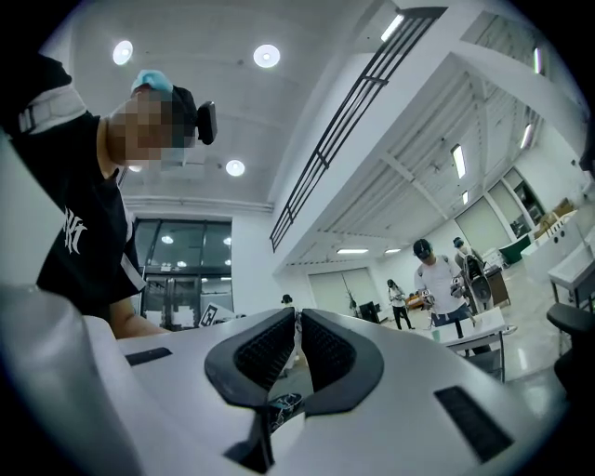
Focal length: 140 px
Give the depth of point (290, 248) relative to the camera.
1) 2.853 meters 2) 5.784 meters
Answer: 1
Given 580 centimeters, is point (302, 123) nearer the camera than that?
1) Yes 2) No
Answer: 1
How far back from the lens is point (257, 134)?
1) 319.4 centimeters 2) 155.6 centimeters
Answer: 1
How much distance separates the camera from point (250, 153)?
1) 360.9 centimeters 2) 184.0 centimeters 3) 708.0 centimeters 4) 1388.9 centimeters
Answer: 1
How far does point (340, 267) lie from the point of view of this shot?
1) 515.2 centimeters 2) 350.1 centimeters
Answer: 1
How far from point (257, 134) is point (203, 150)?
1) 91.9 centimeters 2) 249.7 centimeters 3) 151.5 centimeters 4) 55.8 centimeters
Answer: 3
